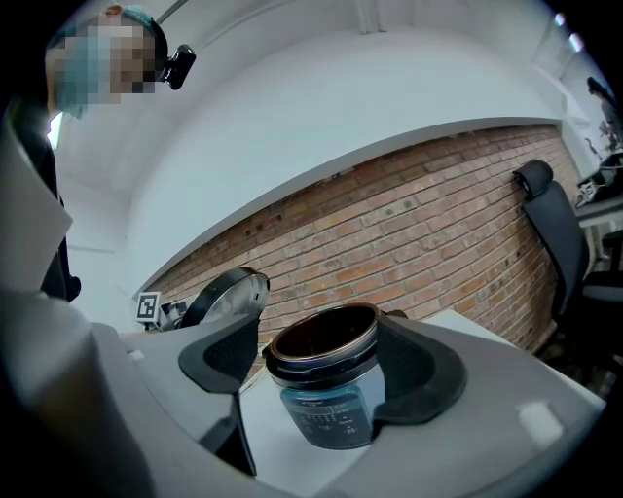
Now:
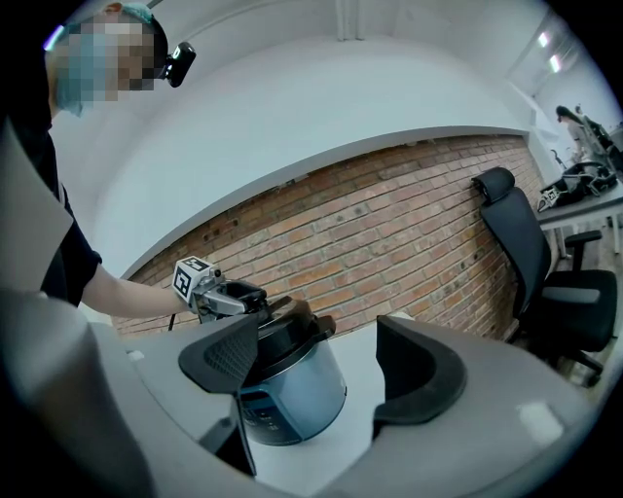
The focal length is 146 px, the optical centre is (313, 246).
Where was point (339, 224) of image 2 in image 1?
[389, 217]
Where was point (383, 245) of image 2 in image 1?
[433, 240]
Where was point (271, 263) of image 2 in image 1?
[317, 257]
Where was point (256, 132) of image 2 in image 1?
[298, 126]
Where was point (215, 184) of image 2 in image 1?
[260, 178]
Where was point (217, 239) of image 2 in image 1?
[260, 234]
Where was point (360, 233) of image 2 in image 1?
[410, 227]
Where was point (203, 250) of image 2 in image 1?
[245, 245]
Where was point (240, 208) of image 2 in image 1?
[284, 203]
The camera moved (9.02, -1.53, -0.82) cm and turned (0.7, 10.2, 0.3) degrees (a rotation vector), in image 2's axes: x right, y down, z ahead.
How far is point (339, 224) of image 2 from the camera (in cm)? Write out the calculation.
Same point in image 1: (389, 217)
Lens distortion: too large to triangulate
Depth ≈ 58.9 cm
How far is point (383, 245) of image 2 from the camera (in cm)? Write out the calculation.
Same point in image 1: (433, 240)
Lens distortion: too large to triangulate
Depth ≈ 56.0 cm
